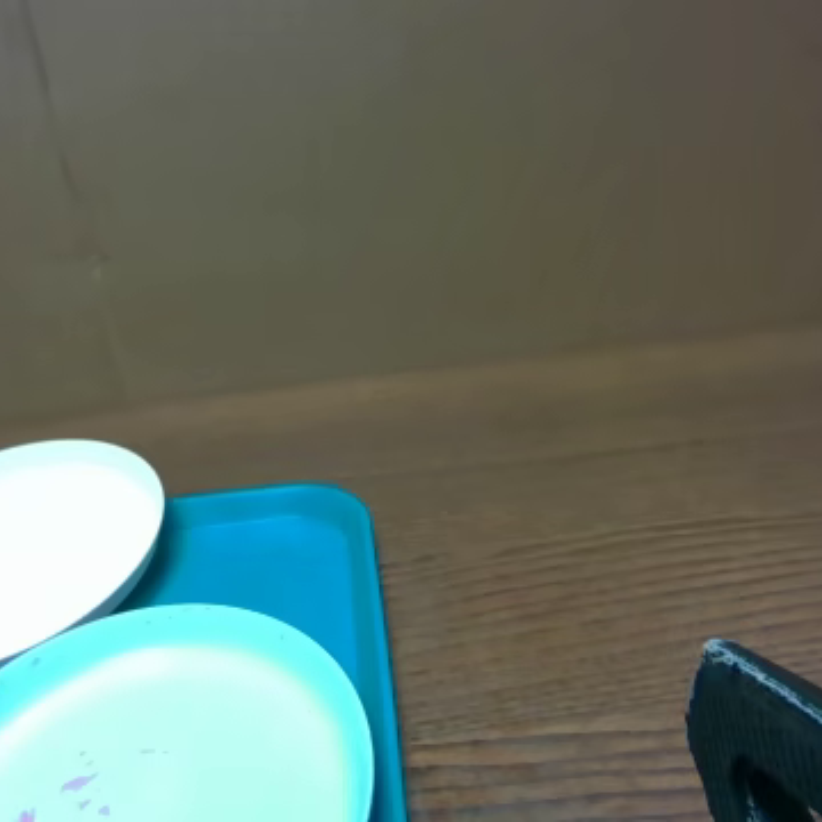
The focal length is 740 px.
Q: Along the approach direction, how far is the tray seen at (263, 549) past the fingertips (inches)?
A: The tray seen at (263, 549) is 11 in ahead.
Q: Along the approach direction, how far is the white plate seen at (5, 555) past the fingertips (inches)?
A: The white plate seen at (5, 555) is 11 in ahead.
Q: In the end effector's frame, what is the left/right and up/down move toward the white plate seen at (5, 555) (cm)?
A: The alignment correction needed for the white plate seen at (5, 555) in gripper coordinates is 19 cm left and 19 cm down.
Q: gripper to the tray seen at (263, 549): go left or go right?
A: The tray seen at (263, 549)? left.
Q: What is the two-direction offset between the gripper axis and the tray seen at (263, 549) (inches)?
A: The alignment correction needed for the tray seen at (263, 549) in the gripper's own frame is 2 in left and 7 in down.
